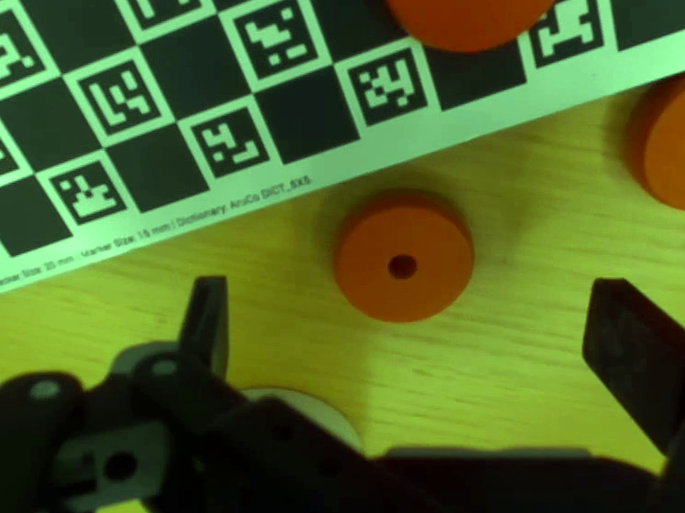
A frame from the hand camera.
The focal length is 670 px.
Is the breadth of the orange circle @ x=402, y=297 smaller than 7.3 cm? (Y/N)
Y
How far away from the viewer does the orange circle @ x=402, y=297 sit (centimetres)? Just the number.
17.8
